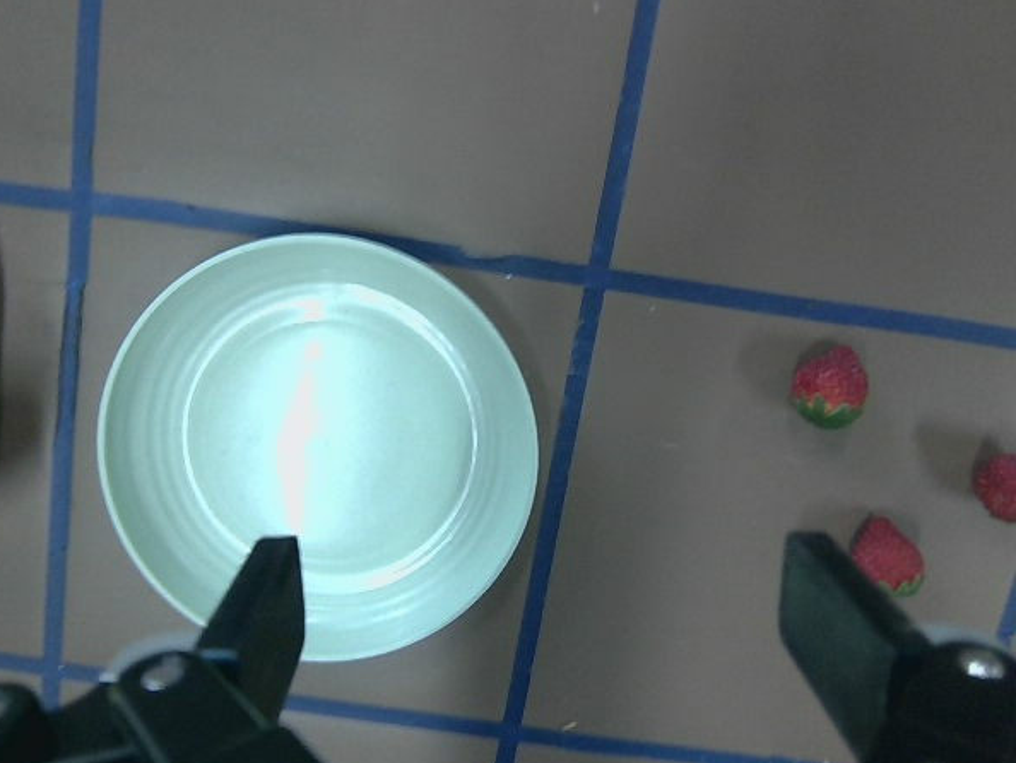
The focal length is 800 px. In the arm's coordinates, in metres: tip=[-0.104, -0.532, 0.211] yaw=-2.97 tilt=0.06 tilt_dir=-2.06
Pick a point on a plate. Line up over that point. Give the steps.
Plate: pixel (310, 389)
Where the gripper would land: (503, 376)
Gap right in the image ≈ -0.090 m
Gap up in the image ≈ -0.009 m
Image right, in the arm's axes = (cos(yaw), sin(yaw)) = (cos(-2.97), sin(-2.97)) = (-0.985, -0.171)
Image up, in the arm's axes = (-sin(yaw), cos(yaw)) = (0.171, -0.985)
Move = gap right * image right + gap up * image up = -0.090 * (-0.985, -0.171) + (-0.009) * (0.171, -0.985) = (0.087, 0.024) m
Target = tip + move = (-0.104, -0.532) + (0.087, 0.024) = (-0.017, -0.508) m
Distance to move = sqrt(0.087^2 + 0.024^2) = 0.090 m
Lined up to begin with (within 0.02 m)? 0.090 >= 0.02, so no
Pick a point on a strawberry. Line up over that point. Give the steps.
Strawberry: pixel (881, 551)
Where the gripper would land: (503, 376)
Gap right in the image ≈ 0.177 m
Gap up in the image ≈ -0.087 m
Image right, in the arm's axes = (cos(yaw), sin(yaw)) = (cos(-2.97), sin(-2.97)) = (-0.985, -0.171)
Image up, in the arm's axes = (-sin(yaw), cos(yaw)) = (0.171, -0.985)
Move = gap right * image right + gap up * image up = 0.177 * (-0.985, -0.171) + (-0.087) * (0.171, -0.985) = (-0.189, 0.055) m
Target = tip + move = (-0.104, -0.532) + (-0.189, 0.055) = (-0.293, -0.477) m
Distance to move = sqrt((-0.189)^2 + 0.055^2) = 0.197 m
Lined up to begin with (within 0.02 m)? 0.197 >= 0.02, so no
